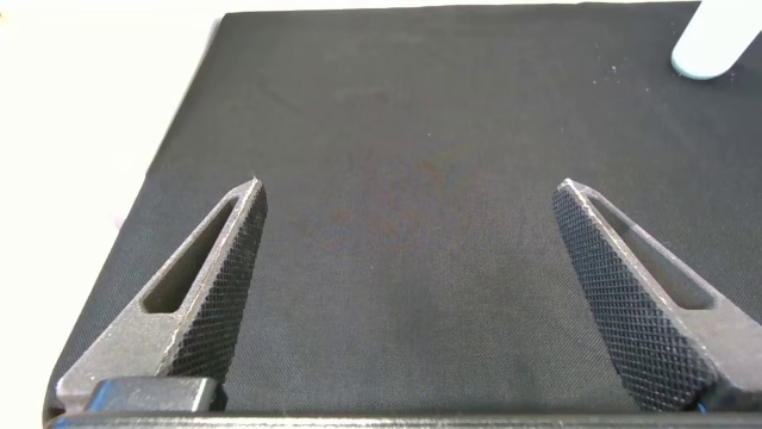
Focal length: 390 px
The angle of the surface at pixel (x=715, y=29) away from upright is 2 deg.
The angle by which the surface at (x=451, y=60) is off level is 1 deg.
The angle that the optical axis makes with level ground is 53 deg.
